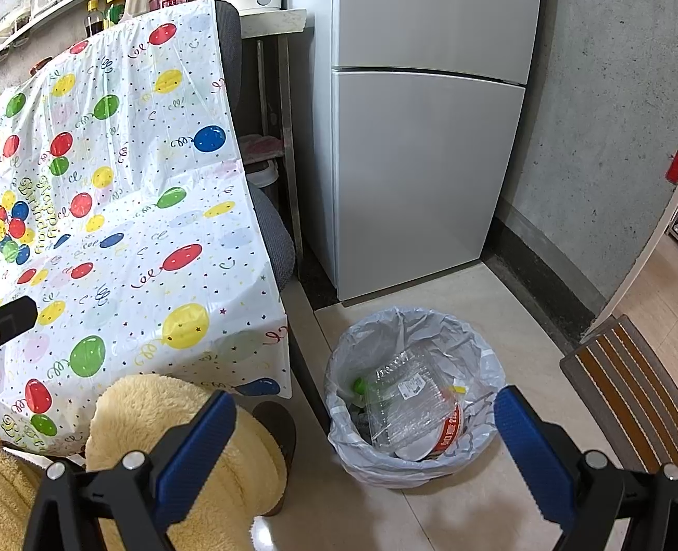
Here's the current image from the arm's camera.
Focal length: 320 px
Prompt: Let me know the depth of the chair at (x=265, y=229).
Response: Maybe 14.0 inches.

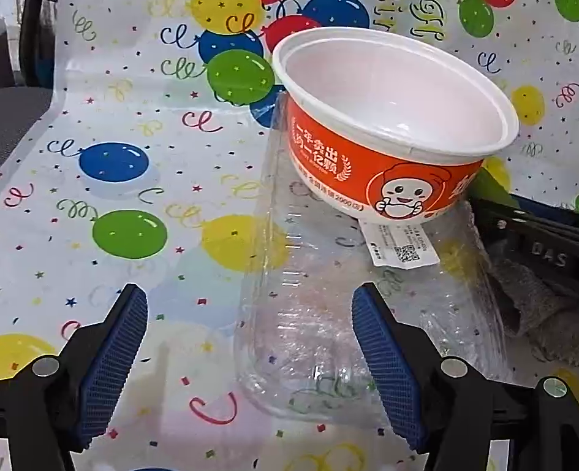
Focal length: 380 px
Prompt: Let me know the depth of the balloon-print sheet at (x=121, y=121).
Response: Maybe 10.3 inches.

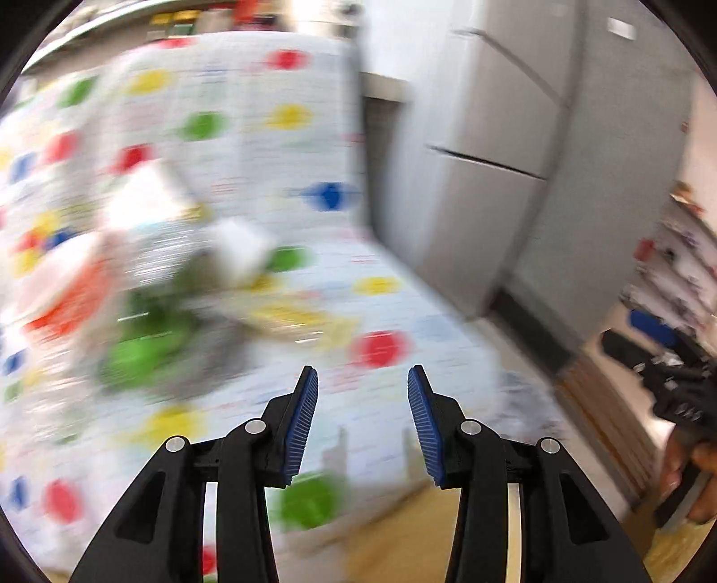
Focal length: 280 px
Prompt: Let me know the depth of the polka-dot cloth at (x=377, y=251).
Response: Maybe 15.5 inches.

